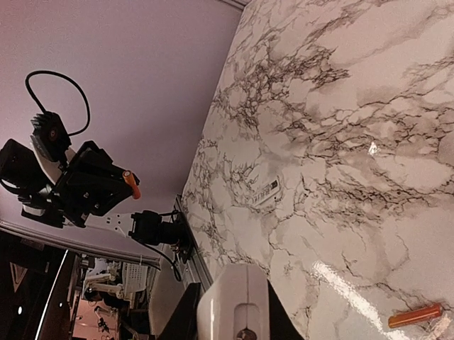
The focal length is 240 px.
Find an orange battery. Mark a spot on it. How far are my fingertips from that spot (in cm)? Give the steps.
Where the fingertips would meet: pixel (226, 290), depth ≈ 9.4 cm
Orange battery: pixel (128, 177), depth ≈ 24.6 cm
Forward = object depth - fingertip depth = 24.6 - 9.4 = 15.2 cm
Right of the fingertips ≈ -10.0 cm
Down from the fingertips ≈ -4.1 cm
Distance = √(forward² + right² + down²) = √(15.2² + (-10.0)² + (-4.1)²) = 18.7 cm
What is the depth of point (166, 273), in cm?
76.8
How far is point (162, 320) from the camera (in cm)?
69.0
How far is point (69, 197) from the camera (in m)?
0.241
